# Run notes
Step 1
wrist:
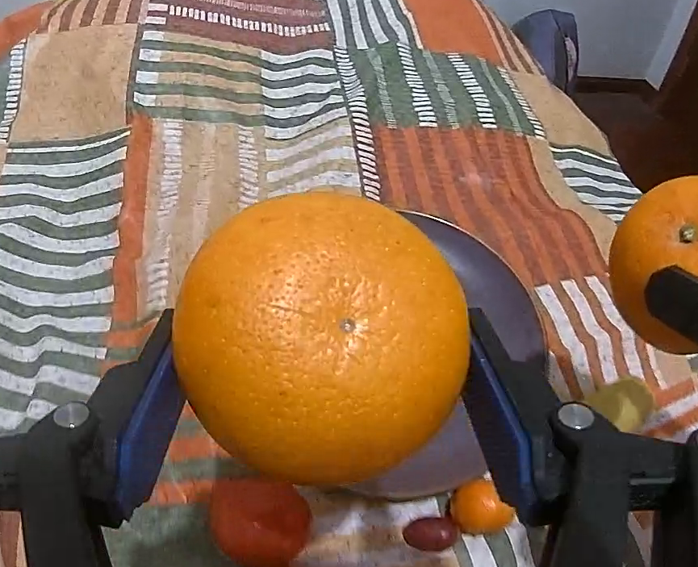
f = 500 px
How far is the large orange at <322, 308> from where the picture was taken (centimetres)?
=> 8.9 cm
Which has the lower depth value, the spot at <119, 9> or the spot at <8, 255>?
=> the spot at <8, 255>
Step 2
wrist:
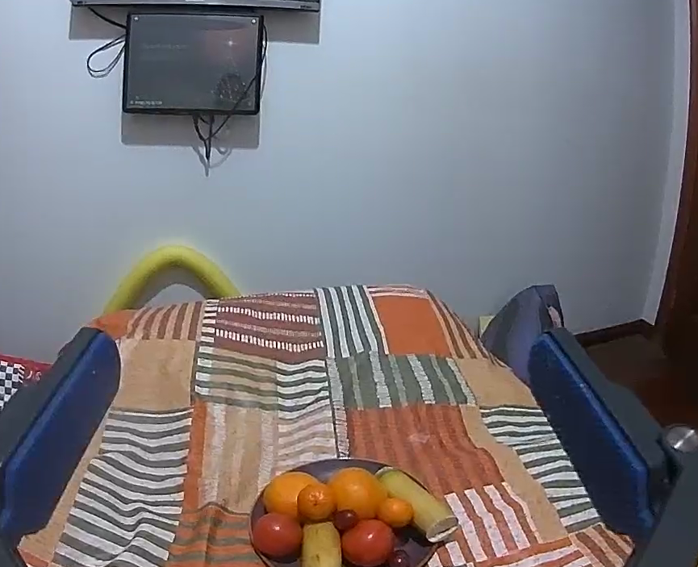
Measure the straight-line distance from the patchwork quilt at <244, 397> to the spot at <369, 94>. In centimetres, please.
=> 109.8 cm
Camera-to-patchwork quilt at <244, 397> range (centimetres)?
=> 68.1 cm
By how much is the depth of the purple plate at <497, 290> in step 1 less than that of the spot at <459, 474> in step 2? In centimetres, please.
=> 23.3 cm
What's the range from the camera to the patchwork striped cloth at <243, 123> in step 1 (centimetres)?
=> 40.8 cm
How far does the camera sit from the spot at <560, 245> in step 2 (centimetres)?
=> 187.6 cm
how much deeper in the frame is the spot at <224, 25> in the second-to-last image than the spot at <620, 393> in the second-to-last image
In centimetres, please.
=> 17.2 cm
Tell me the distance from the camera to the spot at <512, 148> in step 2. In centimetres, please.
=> 166.2 cm
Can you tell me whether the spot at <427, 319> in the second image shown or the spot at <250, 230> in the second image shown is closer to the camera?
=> the spot at <427, 319> in the second image shown
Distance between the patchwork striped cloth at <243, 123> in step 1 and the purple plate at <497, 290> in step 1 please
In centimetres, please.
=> 25.4 cm
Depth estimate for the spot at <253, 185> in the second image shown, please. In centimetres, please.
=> 146.4 cm
